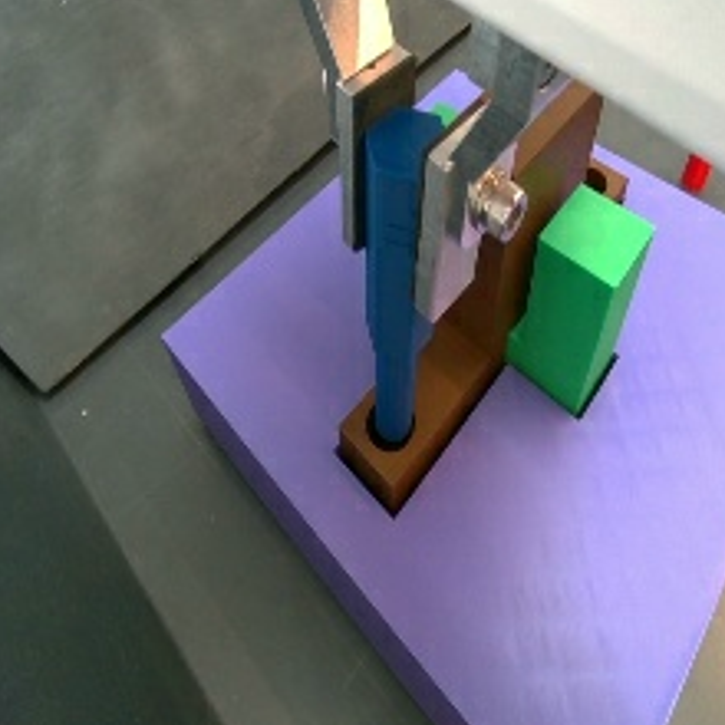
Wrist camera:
Distance of the board at x=542, y=538 from the lens? Use centimeters.
18.7 centimeters
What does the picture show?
A metal gripper holds a blue peg at a hole in a brown part, which sits in a purple base beside a green block.
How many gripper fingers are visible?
Two fingers
For this image, determine the depth of the blue peg at x=397, y=278. Use centimeters.
15.0 centimeters
Give the depth of pixel x=406, y=512 relative to the camera. Use centimeters.
19.7 centimeters
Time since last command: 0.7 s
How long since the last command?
The last command was 0.7 s ago.
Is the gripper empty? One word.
No
